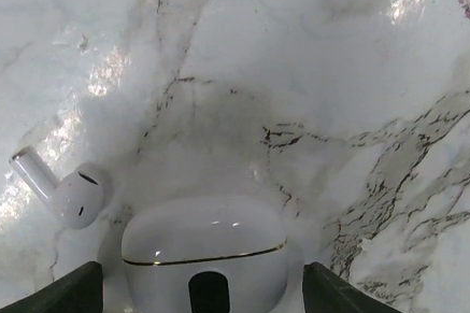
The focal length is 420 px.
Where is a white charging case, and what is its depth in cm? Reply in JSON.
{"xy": [204, 258], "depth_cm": 12.8}
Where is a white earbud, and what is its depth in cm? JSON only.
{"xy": [75, 199], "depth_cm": 13.1}
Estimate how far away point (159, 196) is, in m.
0.14
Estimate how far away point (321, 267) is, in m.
0.13
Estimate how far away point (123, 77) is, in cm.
12.9
